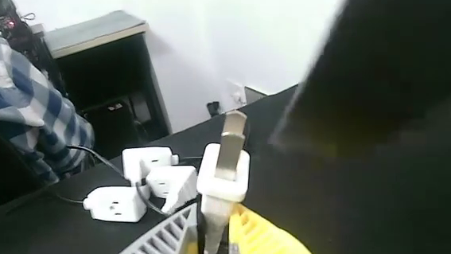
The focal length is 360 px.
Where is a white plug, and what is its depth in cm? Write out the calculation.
Pixel: (111, 204)
Edge pixels: (83, 204), (145, 204)
Apparent size = 145 − 83 = 62 px
Real size ≈ 6.4 cm
Distance = focal length × real size ÷ apparent size = 360 × 6.4 ÷ 62 = 37.2 cm
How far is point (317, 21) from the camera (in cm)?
95.0
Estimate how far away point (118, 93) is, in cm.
152.7
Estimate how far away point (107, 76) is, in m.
1.467
